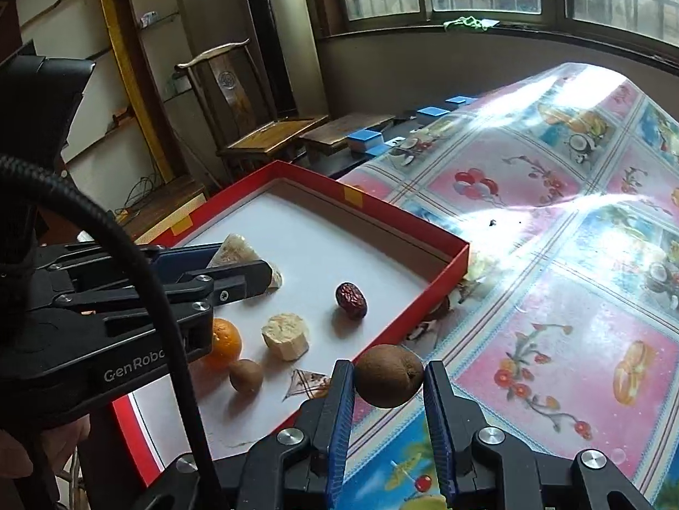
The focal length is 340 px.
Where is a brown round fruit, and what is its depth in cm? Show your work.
Pixel: (387, 376)
Opposite edges: (388, 344), (388, 408)
Size in pixels = 408 - 344 = 64 px
Physical size: about 2.3 cm
Depth = focal length * physical size / size in pixels = 340 * 2.3 / 64 = 12.2 cm
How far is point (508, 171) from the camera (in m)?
0.329
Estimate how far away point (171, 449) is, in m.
0.175
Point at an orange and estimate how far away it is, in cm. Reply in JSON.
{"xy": [226, 336], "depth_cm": 20.3}
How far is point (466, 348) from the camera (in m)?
0.212
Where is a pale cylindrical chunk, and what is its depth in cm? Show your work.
Pixel: (284, 333)
Opposite edges: (274, 316), (300, 356)
Size in pixels = sqrt((300 - 274)^2 + (356 - 316)^2) = 48 px
Physical size: about 3.2 cm
Depth = focal length * physical size / size in pixels = 340 * 3.2 / 48 = 22.7 cm
